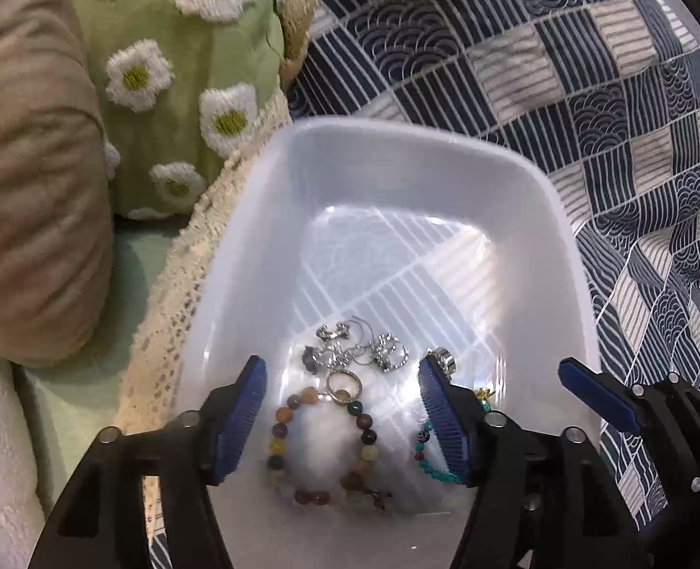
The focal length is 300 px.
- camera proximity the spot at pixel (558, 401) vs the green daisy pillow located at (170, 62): The green daisy pillow located at (170, 62)
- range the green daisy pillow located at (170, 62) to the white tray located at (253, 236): 4.5 inches
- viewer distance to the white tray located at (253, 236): 5.9 inches
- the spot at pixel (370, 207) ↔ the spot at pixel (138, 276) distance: 8.1 inches
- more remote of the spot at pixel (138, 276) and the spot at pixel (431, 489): The spot at pixel (138, 276)
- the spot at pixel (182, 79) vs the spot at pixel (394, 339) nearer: The spot at pixel (182, 79)
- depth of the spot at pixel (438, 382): 4.0 inches
